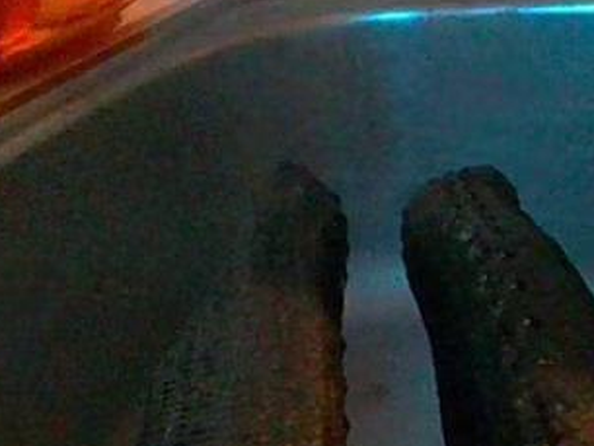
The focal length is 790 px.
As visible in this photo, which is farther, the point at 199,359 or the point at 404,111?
the point at 404,111

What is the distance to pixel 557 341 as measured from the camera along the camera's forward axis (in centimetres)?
6.5

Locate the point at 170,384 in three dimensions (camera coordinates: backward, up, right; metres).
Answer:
(-0.067, -0.013, -0.011)

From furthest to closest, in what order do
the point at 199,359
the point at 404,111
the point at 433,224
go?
the point at 404,111
the point at 433,224
the point at 199,359

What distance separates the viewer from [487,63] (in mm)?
365

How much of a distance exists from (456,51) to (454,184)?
0.290 meters

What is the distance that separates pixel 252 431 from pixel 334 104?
34.0 cm

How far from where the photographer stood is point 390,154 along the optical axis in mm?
397

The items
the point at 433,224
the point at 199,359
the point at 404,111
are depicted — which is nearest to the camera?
the point at 199,359

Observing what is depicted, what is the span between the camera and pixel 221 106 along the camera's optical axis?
14.80 inches

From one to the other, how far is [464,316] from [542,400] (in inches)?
0.55

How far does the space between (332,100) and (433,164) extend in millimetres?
61

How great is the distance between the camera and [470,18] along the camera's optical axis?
0.360 m

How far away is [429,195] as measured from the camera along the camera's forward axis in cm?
9.6

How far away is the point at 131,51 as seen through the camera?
0.382 m

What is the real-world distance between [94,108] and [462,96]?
17.3cm

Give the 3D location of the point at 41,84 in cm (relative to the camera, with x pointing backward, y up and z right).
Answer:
(-35.1, 6.2, -11.5)

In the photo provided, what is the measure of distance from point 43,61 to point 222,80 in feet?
0.285

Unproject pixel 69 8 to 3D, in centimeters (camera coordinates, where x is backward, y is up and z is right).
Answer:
(-40.3, 11.2, -11.9)

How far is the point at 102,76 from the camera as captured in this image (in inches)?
14.02

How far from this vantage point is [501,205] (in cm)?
8.7
